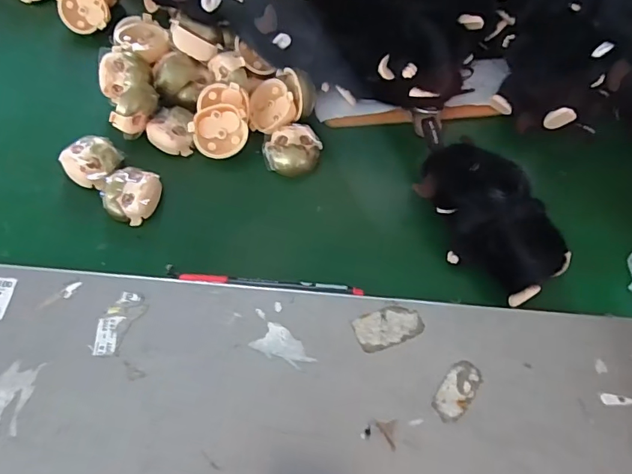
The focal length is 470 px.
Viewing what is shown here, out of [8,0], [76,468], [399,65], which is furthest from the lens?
[8,0]

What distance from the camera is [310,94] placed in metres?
0.429

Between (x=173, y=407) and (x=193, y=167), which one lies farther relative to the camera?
(x=193, y=167)

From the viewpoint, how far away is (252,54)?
1.438 ft

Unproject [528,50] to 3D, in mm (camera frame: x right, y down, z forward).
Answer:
(204, -178, 444)

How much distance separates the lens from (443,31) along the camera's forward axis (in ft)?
1.286

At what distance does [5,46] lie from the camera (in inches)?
18.71

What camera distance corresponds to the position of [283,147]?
414 mm

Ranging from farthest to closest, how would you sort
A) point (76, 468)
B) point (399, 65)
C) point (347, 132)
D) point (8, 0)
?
point (8, 0), point (347, 132), point (399, 65), point (76, 468)

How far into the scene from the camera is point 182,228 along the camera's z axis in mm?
408

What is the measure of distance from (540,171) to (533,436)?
0.895 feet

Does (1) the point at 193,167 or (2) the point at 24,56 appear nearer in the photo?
(1) the point at 193,167

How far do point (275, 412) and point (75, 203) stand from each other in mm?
248

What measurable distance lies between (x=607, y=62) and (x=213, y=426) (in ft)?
1.432

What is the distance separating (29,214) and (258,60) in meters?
0.244

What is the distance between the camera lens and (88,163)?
0.396 meters

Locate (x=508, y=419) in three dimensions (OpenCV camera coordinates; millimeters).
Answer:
(128, 121, 318)

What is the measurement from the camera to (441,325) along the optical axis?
34.2 centimetres

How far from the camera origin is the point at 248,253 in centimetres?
41.7

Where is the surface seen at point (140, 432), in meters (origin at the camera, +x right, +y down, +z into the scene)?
(-0.112, 0.125, 0.303)

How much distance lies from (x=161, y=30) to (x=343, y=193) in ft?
0.824

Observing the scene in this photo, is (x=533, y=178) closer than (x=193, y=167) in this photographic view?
No

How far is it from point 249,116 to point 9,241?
9.04 inches
